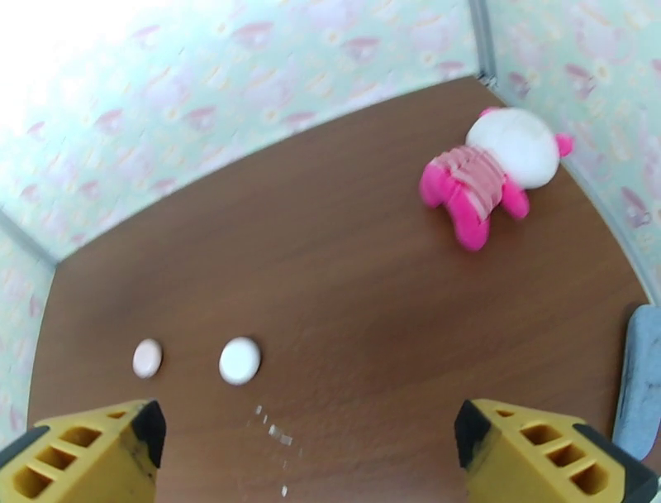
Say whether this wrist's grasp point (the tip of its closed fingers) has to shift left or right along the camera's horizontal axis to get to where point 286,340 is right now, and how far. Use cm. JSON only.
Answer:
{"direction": "left", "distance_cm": 3.7}

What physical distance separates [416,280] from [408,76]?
1.424ft

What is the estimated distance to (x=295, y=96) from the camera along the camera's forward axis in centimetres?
59.7

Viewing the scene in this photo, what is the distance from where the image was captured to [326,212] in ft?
1.569

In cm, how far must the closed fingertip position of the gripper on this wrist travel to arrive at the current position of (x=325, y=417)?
25.8

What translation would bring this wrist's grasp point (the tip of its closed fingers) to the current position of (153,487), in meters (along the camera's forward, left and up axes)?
(-0.015, 0.051, -0.020)

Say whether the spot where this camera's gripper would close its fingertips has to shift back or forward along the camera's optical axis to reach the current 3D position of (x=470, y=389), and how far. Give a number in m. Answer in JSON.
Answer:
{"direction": "forward", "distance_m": 0.195}

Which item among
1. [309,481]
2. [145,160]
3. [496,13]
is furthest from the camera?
[145,160]

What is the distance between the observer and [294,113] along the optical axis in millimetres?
624

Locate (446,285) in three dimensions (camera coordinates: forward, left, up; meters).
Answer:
(0.355, -0.140, -0.033)

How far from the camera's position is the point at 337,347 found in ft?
1.184

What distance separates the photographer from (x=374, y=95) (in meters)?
0.614

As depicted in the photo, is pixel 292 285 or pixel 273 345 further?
pixel 292 285

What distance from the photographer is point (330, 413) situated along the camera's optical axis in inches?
12.70

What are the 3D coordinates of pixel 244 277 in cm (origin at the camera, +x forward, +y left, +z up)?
(46.5, 9.7, -3.1)

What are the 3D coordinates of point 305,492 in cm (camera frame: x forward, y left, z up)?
(27.9, 1.1, -23.4)

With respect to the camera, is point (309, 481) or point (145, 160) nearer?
point (309, 481)

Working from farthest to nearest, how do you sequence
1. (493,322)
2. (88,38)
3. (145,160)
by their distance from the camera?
(145,160), (88,38), (493,322)

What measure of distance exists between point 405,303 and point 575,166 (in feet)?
1.261

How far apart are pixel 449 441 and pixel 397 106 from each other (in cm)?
52.5

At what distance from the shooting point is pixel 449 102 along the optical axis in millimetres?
523

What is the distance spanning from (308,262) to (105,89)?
0.505 metres

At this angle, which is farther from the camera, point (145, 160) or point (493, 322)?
point (145, 160)

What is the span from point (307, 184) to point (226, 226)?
0.144 meters

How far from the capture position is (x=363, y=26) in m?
0.507

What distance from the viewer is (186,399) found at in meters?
0.387

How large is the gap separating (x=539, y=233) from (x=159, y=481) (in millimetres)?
552
